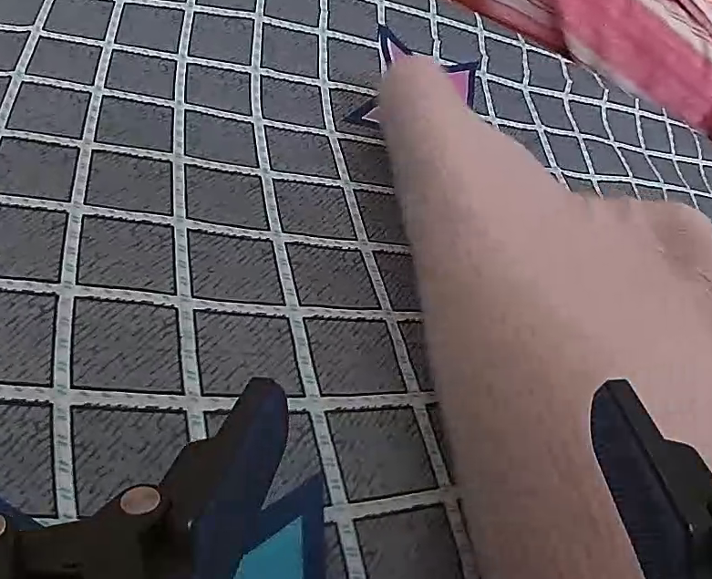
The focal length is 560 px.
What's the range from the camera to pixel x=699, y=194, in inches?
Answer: 17.4 inches or so.
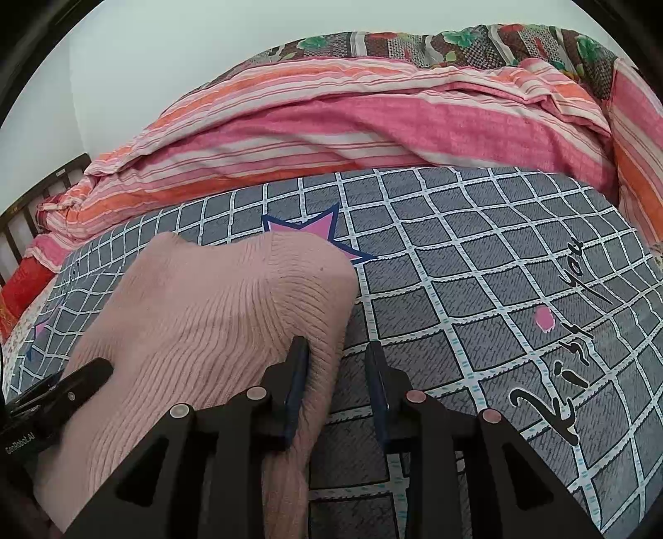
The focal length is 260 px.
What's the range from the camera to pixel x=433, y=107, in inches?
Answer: 9.6 inches or so.
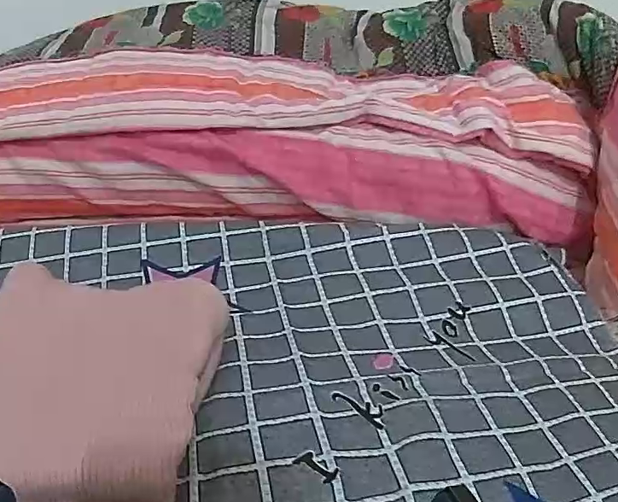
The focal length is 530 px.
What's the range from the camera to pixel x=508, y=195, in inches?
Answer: 23.4 inches or so.
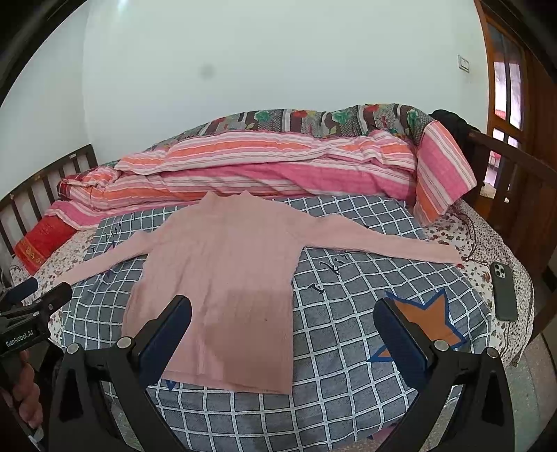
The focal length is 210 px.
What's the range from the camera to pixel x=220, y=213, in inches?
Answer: 22.6 inches or so.
